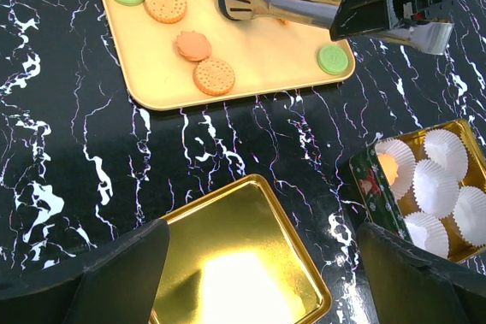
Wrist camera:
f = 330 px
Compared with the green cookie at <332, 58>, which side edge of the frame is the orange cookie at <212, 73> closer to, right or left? Left
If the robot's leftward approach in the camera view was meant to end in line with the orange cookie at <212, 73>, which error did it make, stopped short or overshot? Stopped short
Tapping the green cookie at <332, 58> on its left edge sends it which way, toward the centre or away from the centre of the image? Away from the centre
